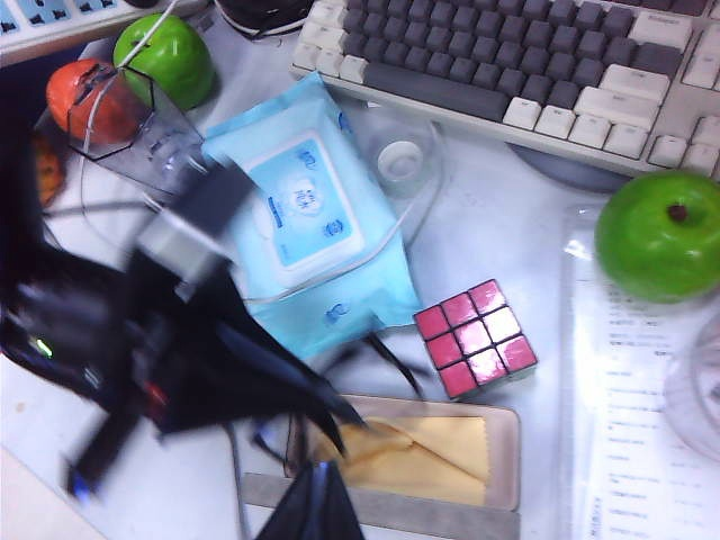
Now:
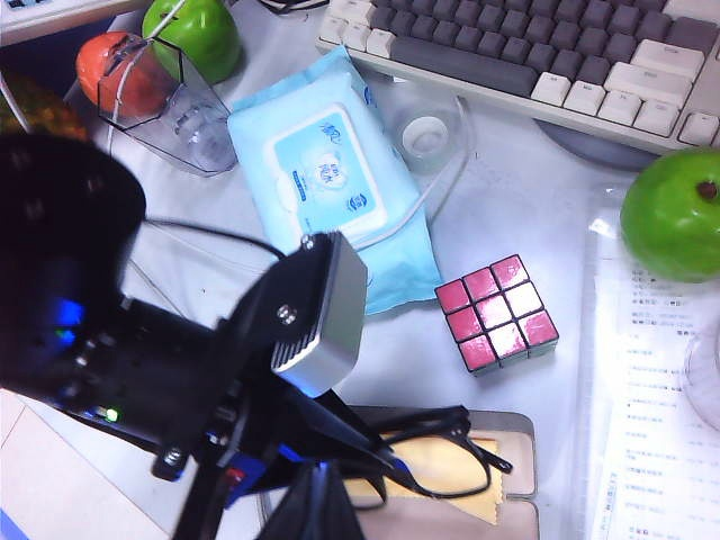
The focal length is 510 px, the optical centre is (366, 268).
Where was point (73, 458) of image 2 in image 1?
[45, 498]
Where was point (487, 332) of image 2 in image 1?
[467, 358]
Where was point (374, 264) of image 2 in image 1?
[351, 291]
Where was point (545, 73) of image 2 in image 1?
[515, 98]
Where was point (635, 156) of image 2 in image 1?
[607, 178]
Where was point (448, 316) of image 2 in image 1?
[427, 343]
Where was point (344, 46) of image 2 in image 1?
[318, 72]
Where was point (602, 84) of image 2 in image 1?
[572, 109]
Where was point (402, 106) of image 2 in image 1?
[376, 130]
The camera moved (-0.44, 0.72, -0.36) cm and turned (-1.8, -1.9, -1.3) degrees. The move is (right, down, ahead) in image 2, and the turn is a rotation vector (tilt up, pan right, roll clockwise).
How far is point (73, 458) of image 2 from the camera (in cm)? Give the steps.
In image 1: (45, 498)
Lens distortion: small
Corrected for the turn = (45, 498) rotated by (1.8, 1.9, 1.3) degrees = (67, 468)
Parallax in y = 468 - 458 = 10 px
Pixels from centre = 468 - 268 = 200 px
Depth = (focal length · move down - pixels from centre · move ahead) / parallax = (510 · 0.72 - 200 · (-0.36)) / 10 = (367.2 - (-72)) / 10 = 439.2 / 10 = 43.9 cm
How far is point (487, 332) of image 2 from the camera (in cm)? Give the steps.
In image 1: (467, 358)
Lens distortion: small
Corrected for the turn = (467, 358) rotated by (1.8, 1.9, 1.3) degrees = (482, 345)
Parallax in y = 345 - 332 = 13 px
Pixels from centre = 345 - 268 = 77 px
Depth = (focal length · move down - pixels from centre · move ahead) / parallax = (510 · 0.72 - 77 · (-0.36)) / 13 = (367.2 - (-27.72)) / 13 = 394.92 / 13 = 30.4 cm
